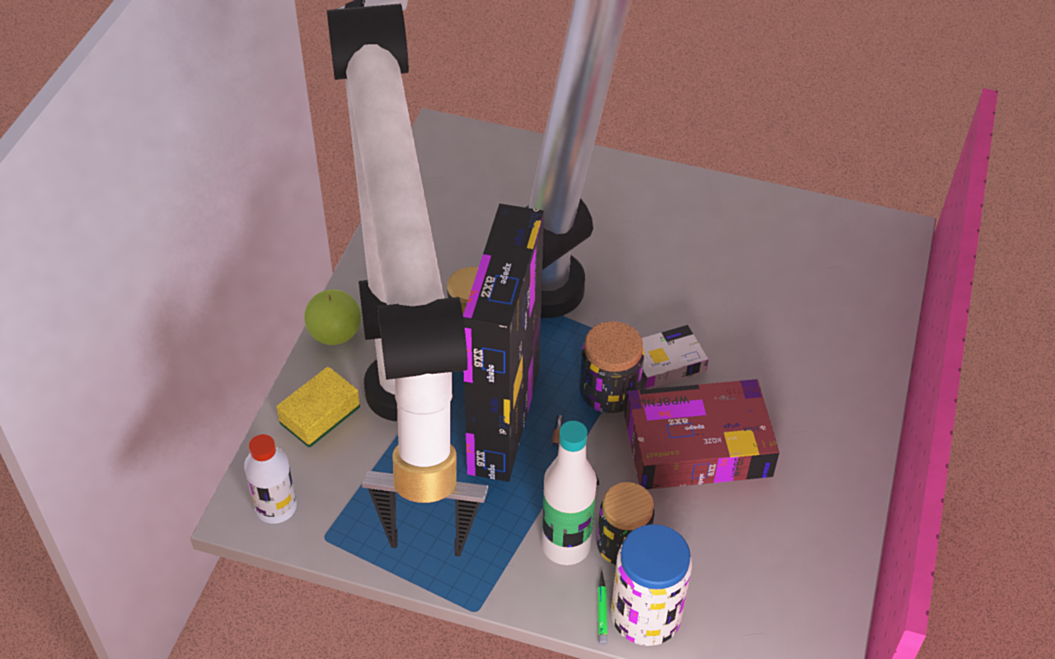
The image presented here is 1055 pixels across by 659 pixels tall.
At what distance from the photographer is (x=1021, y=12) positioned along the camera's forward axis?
11.169ft

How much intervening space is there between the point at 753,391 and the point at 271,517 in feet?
2.05

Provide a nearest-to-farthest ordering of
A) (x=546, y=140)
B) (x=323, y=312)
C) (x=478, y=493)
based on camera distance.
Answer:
(x=478, y=493)
(x=546, y=140)
(x=323, y=312)

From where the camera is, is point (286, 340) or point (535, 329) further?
point (286, 340)

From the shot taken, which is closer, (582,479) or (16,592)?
(582,479)

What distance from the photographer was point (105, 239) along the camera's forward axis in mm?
1742

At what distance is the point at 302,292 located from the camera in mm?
2483

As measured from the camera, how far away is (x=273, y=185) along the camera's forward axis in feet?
7.33

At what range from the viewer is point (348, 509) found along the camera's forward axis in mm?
1726

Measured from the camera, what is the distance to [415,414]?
1383mm

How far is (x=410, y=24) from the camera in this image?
131.70 inches

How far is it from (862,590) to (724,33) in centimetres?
196.3

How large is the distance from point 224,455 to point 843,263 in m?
1.04

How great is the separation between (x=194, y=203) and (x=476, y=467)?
582 millimetres

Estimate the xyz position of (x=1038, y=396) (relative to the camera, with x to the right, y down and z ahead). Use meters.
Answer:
(0.968, 0.127, 2.638)

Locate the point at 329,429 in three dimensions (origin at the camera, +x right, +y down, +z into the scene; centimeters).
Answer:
(-25.6, 12.9, 179.8)

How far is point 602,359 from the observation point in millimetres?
1754
